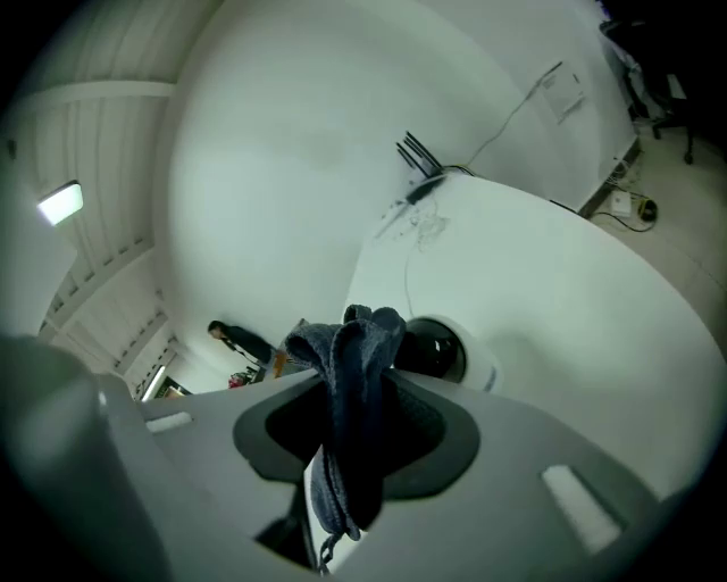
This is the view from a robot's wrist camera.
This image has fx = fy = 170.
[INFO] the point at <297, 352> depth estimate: 9.3 cm
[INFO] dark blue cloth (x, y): <348, 340>
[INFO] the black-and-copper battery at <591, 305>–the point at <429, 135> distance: not in frame
